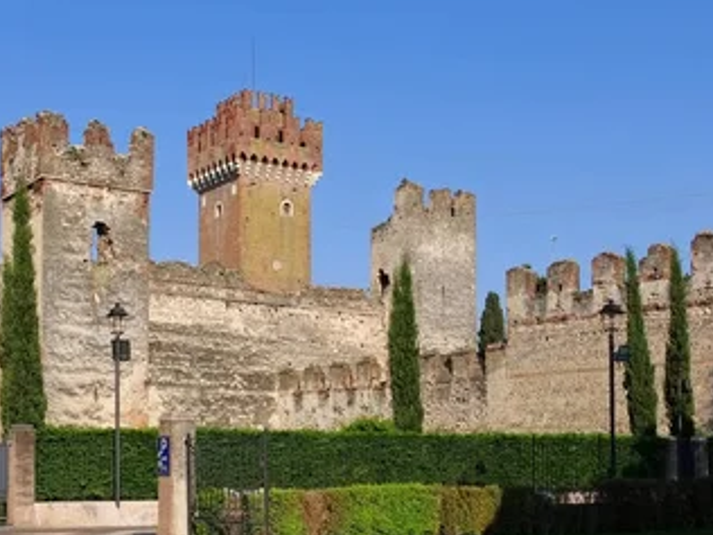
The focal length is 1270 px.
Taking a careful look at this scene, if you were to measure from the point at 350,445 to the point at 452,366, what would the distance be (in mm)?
16674

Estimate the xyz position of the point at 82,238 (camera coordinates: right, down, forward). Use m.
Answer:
(-8.03, -0.87, 36.79)

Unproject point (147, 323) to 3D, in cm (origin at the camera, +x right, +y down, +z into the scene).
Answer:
(-655, 176, 3938)

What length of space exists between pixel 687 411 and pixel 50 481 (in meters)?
18.7

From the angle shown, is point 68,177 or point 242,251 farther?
point 242,251

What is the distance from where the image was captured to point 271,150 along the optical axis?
197ft

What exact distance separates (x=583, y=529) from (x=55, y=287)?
1805cm

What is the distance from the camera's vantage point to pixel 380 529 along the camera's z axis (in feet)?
67.9

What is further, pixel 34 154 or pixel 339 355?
pixel 339 355

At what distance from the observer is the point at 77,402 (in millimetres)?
35700

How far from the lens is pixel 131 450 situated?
27371 millimetres

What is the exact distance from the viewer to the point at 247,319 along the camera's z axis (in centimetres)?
4500

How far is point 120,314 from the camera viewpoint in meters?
28.4

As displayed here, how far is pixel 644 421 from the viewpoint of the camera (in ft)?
118

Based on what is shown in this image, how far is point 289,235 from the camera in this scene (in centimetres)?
6014

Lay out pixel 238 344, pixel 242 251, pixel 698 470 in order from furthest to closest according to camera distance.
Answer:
1. pixel 242 251
2. pixel 238 344
3. pixel 698 470

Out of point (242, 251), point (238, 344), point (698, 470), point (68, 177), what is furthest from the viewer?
point (242, 251)

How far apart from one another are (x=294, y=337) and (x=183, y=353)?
583 cm

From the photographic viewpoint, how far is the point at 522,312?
1647 inches

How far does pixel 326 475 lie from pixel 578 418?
14.5 m

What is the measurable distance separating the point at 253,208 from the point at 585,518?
36.9 metres

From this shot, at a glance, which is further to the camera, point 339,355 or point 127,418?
point 339,355

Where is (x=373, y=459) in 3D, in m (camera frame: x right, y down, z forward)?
(0.37, 4.24, 27.89)
